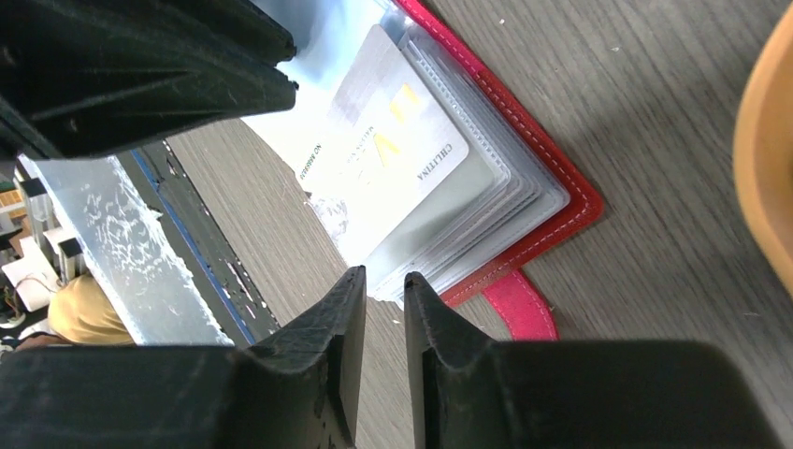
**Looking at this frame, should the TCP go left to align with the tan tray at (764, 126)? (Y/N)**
N

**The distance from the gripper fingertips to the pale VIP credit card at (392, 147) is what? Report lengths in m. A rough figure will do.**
about 0.05 m

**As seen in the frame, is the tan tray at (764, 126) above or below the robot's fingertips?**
above

